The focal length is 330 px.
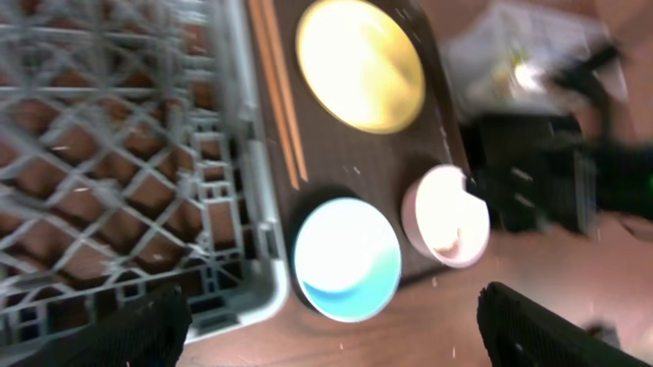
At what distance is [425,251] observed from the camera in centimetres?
41.0

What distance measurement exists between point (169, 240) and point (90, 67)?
17.1 centimetres

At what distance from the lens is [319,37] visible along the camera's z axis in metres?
0.418

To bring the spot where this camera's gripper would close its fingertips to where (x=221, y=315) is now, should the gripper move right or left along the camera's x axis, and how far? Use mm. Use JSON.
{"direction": "left", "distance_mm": 79}

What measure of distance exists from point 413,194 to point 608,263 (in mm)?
490

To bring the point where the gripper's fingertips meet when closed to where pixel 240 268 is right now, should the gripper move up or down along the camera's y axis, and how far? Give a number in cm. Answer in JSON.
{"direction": "down", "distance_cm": 4.8}

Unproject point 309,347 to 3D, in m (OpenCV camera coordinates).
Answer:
(-0.021, 0.172, 0.348)

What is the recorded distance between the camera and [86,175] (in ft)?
0.930

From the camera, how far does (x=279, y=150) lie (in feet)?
1.216

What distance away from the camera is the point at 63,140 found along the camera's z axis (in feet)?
0.937

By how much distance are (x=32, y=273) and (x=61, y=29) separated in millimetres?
213

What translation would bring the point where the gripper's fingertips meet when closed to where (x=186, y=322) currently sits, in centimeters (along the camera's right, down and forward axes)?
(-4.1, 0.7, 0.1)

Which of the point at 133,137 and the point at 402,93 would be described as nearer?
the point at 133,137

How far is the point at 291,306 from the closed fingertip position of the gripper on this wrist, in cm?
27.2

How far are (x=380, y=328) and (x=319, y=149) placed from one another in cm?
22.3

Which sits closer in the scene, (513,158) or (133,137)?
(513,158)

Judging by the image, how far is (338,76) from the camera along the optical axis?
422 millimetres

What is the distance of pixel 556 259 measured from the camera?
55.3 centimetres

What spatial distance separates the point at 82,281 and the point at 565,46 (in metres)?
0.805

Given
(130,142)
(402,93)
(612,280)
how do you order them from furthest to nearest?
(612,280) → (402,93) → (130,142)

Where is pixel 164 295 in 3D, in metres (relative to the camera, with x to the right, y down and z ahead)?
(-0.042, 0.028, 0.084)

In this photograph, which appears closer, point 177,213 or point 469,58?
point 177,213

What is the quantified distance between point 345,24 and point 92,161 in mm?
334

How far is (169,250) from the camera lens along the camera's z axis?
0.301 metres

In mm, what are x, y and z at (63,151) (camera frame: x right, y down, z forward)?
(-230, -28, 284)

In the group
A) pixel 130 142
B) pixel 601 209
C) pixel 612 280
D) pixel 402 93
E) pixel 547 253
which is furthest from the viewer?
pixel 612 280

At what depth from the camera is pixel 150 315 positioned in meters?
0.076
